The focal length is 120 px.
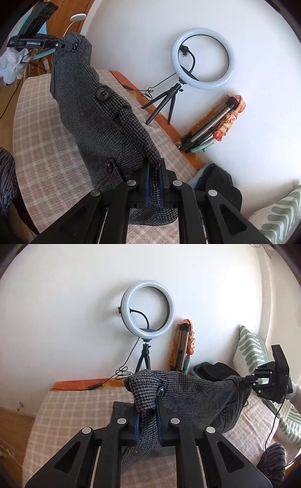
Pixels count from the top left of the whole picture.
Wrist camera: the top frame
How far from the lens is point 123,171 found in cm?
11.5

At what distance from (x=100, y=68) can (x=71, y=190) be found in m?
1.012

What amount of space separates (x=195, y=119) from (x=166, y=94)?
6.48 inches

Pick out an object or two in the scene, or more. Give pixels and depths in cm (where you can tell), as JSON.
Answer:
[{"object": "small black tripod", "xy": [171, 93], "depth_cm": 43.7}, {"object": "large black button", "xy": [102, 93]}, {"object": "smaller dark button", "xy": [109, 167]}]

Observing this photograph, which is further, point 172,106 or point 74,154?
point 172,106

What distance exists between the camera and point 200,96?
439 mm

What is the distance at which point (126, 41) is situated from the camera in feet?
1.976

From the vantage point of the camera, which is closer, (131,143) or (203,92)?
(131,143)

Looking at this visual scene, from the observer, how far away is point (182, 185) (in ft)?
0.235

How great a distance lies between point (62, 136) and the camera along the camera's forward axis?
0.871 feet

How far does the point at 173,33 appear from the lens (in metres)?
0.406

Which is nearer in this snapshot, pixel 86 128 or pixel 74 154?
pixel 86 128

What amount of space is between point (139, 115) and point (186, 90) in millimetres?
232

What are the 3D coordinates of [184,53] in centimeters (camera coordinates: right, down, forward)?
(14.0, -32.6, 40.2)

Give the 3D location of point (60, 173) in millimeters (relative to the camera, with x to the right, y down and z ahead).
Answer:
(-226, 107, 206)

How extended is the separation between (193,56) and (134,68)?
391 mm

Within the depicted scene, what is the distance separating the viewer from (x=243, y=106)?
31.0 centimetres

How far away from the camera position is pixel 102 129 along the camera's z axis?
0.113 meters
